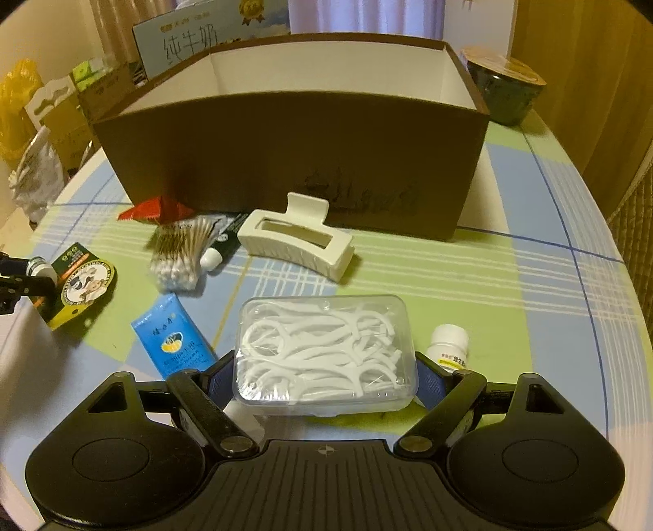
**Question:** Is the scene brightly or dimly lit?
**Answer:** The scene is brightly lit.

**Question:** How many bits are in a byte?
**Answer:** Eight bits

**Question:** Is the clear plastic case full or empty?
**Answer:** It is full of white plastic items.

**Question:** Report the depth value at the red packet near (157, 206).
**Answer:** roughly 0.231 m

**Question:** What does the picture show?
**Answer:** A black gripper faces a clear case of white plastic items on a checked tablecloth, with a hair claw clip, cotton swabs, small packets and a large brown box around it.

